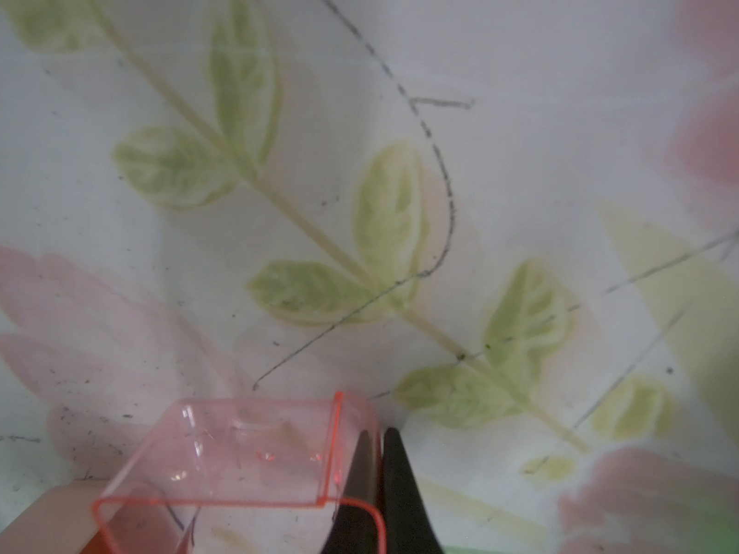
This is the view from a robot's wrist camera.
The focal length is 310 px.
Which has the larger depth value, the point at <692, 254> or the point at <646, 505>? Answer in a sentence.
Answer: The point at <646, 505>, it's more distant.
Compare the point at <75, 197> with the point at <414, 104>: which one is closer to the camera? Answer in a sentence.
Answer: It's the point at <414, 104>.
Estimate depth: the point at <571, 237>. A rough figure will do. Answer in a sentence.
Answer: That's 3 in.
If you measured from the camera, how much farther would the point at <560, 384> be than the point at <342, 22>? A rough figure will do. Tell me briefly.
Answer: Approximately 1 in.
